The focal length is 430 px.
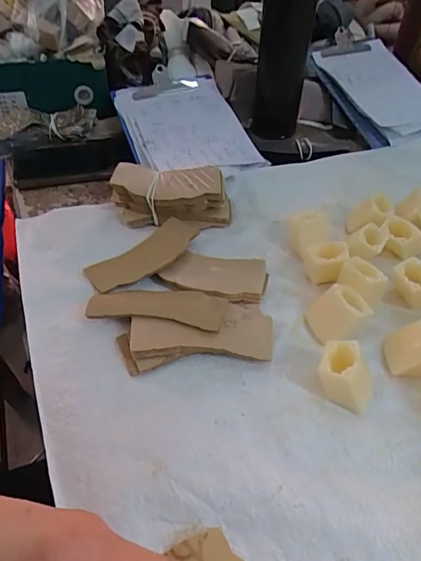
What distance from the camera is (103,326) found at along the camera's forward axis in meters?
0.360

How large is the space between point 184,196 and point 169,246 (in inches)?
2.40

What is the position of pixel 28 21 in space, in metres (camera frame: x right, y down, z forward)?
(-0.234, -0.332, 0.553)

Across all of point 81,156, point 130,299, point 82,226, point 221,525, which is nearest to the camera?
point 221,525

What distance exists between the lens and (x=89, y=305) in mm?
356

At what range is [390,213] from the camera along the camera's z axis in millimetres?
441

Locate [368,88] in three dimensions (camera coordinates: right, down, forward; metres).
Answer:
(0.240, -0.292, 0.656)

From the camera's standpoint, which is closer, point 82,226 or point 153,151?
point 82,226

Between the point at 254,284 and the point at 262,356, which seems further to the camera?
the point at 254,284

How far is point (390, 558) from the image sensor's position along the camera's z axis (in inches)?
9.86

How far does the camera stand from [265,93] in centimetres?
59.3

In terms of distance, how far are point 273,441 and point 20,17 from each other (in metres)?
0.604

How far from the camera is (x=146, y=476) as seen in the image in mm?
276

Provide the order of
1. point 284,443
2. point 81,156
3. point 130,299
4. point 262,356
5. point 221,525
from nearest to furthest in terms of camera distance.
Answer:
point 221,525
point 284,443
point 262,356
point 130,299
point 81,156

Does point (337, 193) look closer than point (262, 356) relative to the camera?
No

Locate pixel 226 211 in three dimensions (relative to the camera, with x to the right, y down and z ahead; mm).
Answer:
(17, -74, 461)

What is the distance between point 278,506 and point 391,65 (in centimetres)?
65.8

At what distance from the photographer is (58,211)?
46.8 cm

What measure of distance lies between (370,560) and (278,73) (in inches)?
21.99

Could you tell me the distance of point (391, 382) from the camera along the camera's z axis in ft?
1.107

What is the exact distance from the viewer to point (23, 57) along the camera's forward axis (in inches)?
21.94

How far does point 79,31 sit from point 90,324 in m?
0.464
